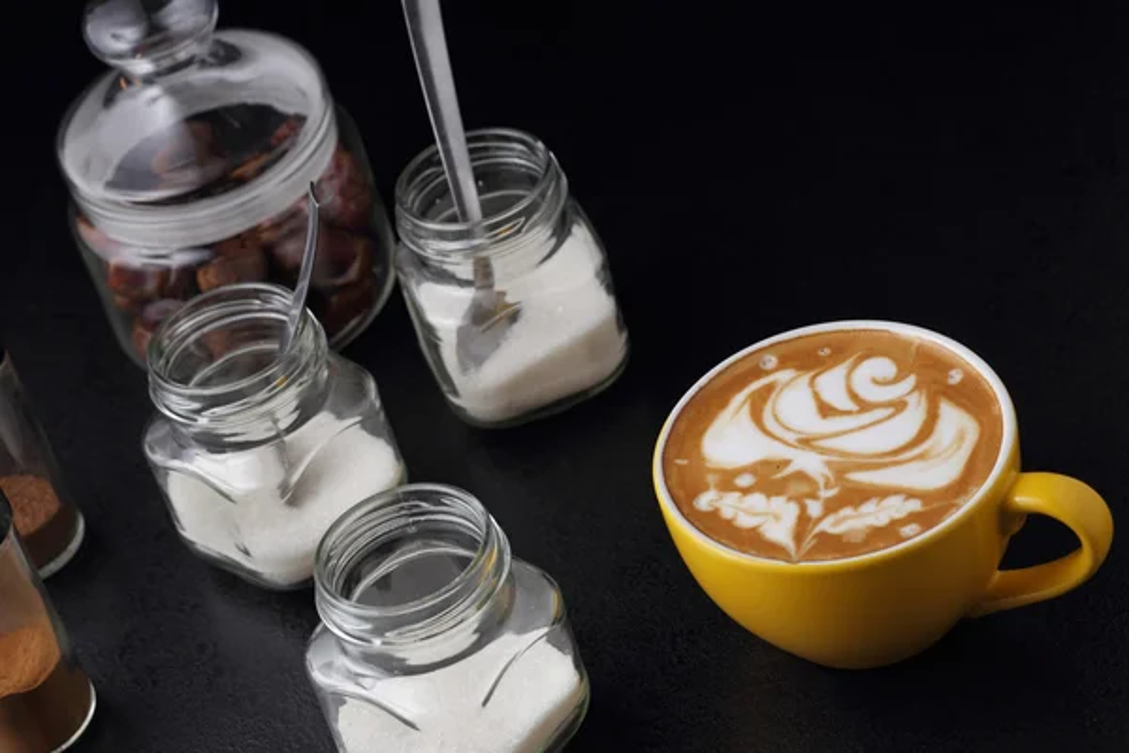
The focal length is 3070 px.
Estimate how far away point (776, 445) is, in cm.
84.9
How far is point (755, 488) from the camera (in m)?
0.837
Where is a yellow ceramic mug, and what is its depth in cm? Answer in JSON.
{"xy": [909, 569], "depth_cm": 80.4}
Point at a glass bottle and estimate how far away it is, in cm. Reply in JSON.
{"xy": [262, 432], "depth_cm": 91.8}
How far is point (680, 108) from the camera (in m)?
1.102
